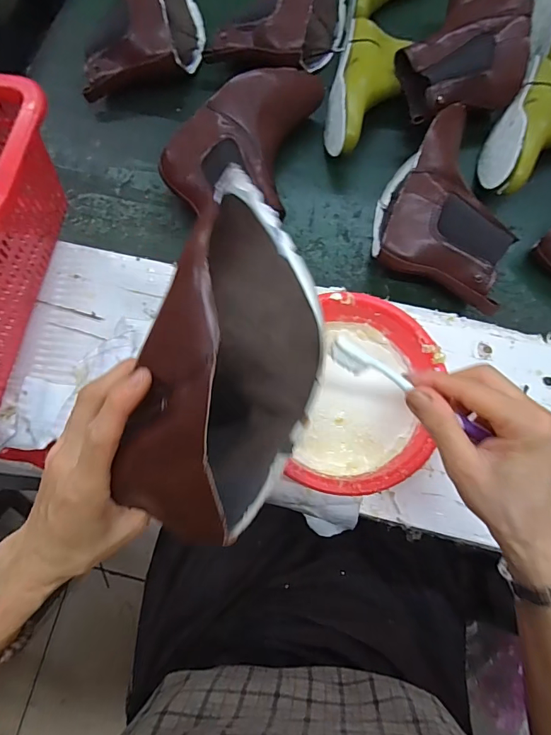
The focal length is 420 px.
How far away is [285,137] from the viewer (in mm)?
608

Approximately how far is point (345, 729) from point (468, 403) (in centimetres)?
21.0

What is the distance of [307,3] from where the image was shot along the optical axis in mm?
579

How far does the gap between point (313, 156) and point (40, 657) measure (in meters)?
1.295

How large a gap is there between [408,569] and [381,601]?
0.048 meters

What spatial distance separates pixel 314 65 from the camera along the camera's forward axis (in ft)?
2.169

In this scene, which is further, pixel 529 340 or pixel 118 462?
pixel 529 340

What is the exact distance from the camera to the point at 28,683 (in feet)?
3.407

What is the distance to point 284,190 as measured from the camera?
59.8 centimetres

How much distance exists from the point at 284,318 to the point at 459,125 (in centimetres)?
43.4

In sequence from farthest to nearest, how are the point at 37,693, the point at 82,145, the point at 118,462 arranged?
the point at 37,693 > the point at 82,145 > the point at 118,462

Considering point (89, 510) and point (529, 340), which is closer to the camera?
point (89, 510)

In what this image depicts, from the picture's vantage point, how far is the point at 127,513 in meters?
0.294

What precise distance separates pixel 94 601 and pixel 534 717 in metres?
1.087

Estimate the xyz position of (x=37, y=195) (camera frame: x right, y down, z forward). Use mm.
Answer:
(-256, -185, 456)

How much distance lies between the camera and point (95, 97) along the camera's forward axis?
622 mm

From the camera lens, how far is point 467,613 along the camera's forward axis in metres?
0.661

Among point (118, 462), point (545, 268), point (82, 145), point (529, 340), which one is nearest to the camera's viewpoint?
point (118, 462)

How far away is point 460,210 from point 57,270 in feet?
1.567

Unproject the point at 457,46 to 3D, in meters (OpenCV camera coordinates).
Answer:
(0.236, -0.416, 0.550)

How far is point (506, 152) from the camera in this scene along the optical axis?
0.529 m

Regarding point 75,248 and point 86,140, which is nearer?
point 75,248

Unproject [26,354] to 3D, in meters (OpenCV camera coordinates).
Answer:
(-0.287, -0.015, 0.487)
